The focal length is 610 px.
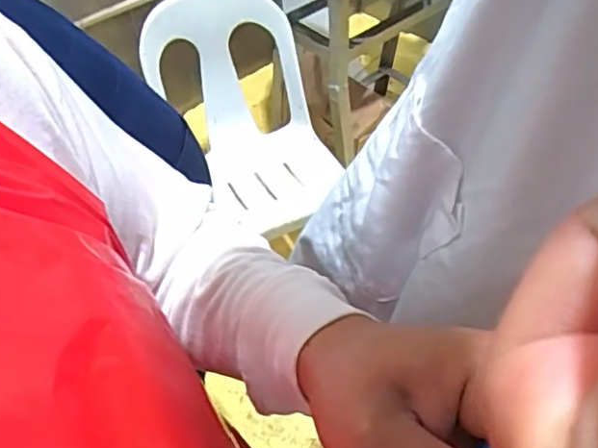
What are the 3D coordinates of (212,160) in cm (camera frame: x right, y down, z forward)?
(-22.3, -17.0, 162.3)

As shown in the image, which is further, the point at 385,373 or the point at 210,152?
the point at 210,152

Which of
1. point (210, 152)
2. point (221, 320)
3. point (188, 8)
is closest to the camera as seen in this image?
point (221, 320)

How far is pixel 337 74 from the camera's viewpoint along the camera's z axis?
1556 millimetres

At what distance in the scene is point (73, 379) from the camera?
21.7 centimetres

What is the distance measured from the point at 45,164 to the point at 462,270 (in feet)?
0.82

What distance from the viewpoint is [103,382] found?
0.748 feet

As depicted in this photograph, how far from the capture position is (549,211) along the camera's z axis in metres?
0.32

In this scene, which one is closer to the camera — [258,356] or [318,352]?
[318,352]

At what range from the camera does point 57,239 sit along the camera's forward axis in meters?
0.22

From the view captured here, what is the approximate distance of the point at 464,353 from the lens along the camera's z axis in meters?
0.22

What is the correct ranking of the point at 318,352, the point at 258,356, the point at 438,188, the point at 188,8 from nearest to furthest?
the point at 318,352 < the point at 258,356 < the point at 438,188 < the point at 188,8

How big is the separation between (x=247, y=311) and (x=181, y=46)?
126.4 centimetres

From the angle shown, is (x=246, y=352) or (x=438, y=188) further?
(x=438, y=188)

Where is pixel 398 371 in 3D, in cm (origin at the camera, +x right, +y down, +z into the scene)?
(3.7, 5.4, 22.3)

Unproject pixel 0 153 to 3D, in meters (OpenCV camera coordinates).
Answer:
(-0.103, -0.025, 0.224)

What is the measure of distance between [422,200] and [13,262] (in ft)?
0.95

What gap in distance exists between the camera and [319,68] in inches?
69.98

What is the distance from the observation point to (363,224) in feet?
1.56

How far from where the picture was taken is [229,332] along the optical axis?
0.33 m

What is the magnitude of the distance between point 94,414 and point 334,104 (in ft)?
4.88
